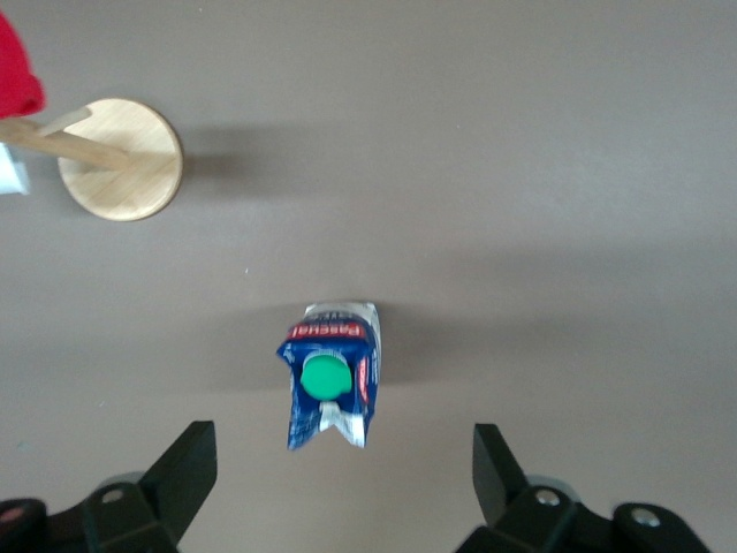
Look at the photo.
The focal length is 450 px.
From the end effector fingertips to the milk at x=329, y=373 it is 144 mm.
